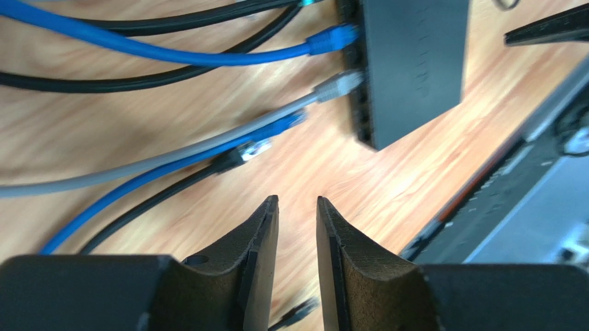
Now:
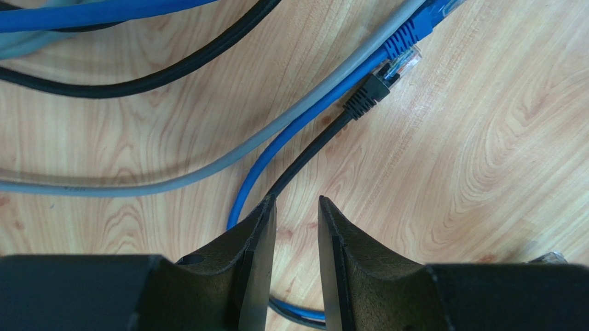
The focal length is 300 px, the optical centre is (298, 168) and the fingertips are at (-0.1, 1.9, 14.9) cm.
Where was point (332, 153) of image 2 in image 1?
[185, 197]
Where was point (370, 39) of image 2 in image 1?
[244, 126]
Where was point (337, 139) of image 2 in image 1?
[194, 187]
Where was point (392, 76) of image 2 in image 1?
[251, 152]
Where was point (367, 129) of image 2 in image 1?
[218, 185]
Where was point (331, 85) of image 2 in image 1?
[208, 146]
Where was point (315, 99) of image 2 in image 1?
[192, 153]
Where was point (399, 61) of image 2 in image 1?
[258, 144]
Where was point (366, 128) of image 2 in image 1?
[218, 184]
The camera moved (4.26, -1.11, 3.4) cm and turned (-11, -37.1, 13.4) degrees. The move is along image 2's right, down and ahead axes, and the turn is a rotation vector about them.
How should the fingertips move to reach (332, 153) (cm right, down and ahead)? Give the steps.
Same point in image 1: (185, 197)
Lens distortion: small
With the camera's turn undone = (185, 197) rotated by (11, 37.1, -13.4) degrees = (388, 139)
Parallax in x = 388 - 332 = 56 px
Pixels from centre = 388 - 298 = 90 px
Depth = (focal length * move right - pixels from centre * move ahead) / parallax = (300 * 4.26 - 90 * 3.4) / 56 = (1278 - 306) / 56 = 972 / 56 = 17.4 cm
Right of the camera = (x - centre x) * depth / focal length = (332 - 298) * 17.4 / 300 = 2.0 cm
Down from the camera = (y - centre y) * depth / focal length = (153 - 168) * 17.4 / 300 = -0.9 cm
From the fingertips = (right, down, depth) - fingertips = (2.0, -0.9, 17.4) - (-0.1, 1.9, 14.9) = (2.1, -2.8, 2.5) cm
Is that point where the fingertips would close? no
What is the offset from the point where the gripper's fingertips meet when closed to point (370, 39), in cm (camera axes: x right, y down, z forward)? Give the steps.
Same point in image 1: (244, 126)
Lens distortion: small
With the camera's turn undone = (244, 126) rotated by (11, 37.1, -13.4) degrees = (433, 47)
Parallax in x = 433 - 370 = 63 px
Pixels from centre = 433 - 298 = 135 px
Depth = (focal length * move right - pixels from centre * move ahead) / parallax = (300 * 4.26 - 135 * 3.4) / 63 = (1278 - 459) / 63 = 819 / 63 = 13.0 cm
Right of the camera = (x - centre x) * depth / focal length = (370 - 298) * 13.0 / 300 = 3.1 cm
Down from the camera = (y - centre y) * depth / focal length = (39 - 168) * 13.0 / 300 = -5.6 cm
From the fingertips = (right, down, depth) - fingertips = (3.1, -5.6, 13.0) - (-0.1, 1.9, 14.9) = (3.2, -7.5, -1.9) cm
Is that point where the fingertips would close? no
